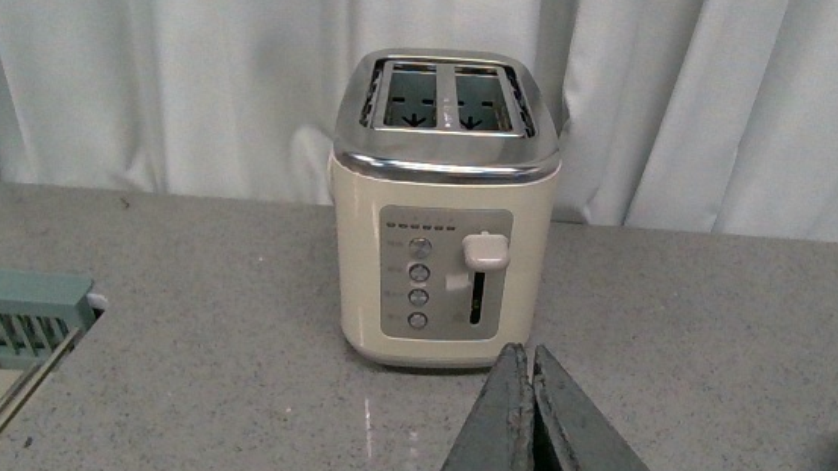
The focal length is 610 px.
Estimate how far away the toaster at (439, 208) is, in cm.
40.0
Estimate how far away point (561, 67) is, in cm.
59.9
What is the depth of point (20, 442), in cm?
39.6
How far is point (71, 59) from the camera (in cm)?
59.8
